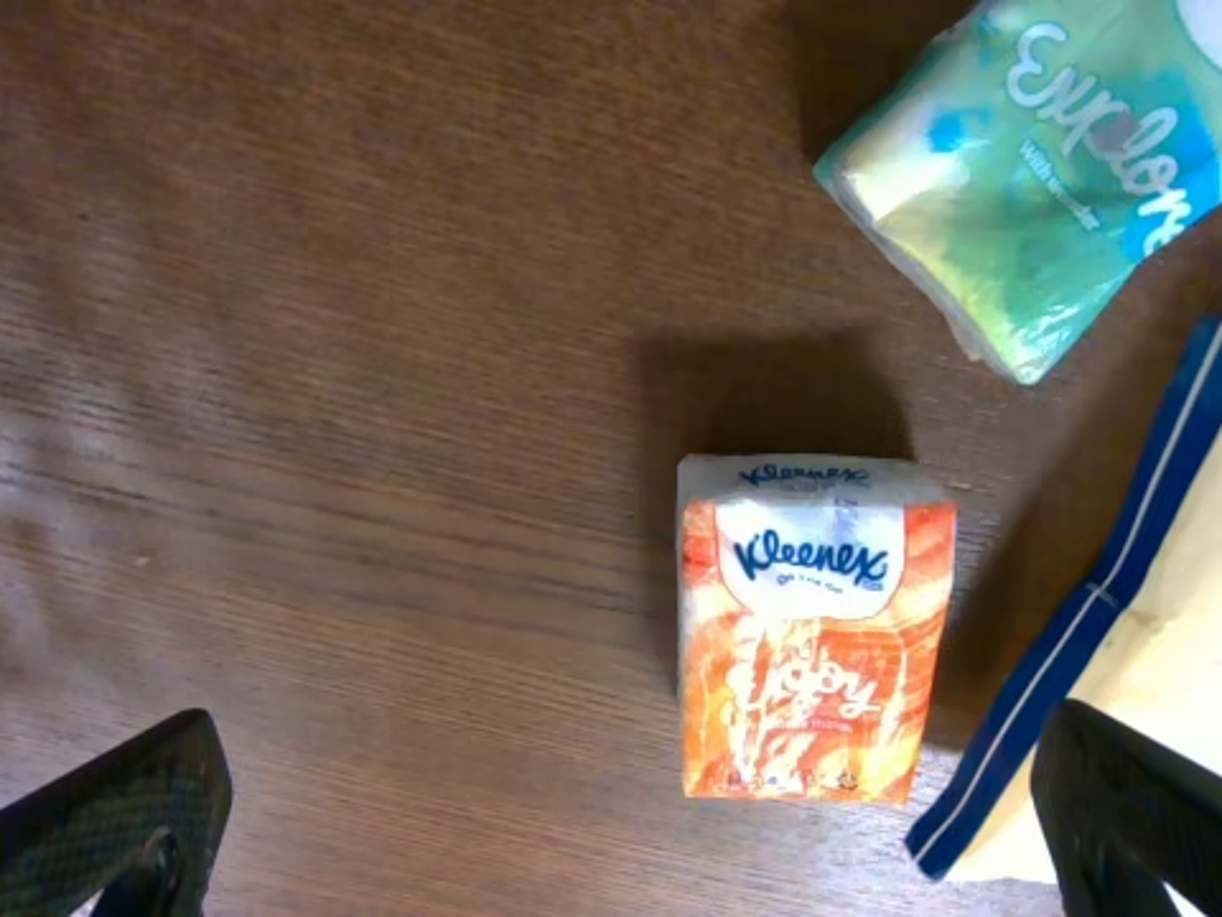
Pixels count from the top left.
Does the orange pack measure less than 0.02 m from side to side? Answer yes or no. no
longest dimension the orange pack around 0.074 m
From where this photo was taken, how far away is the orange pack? around 0.154 m
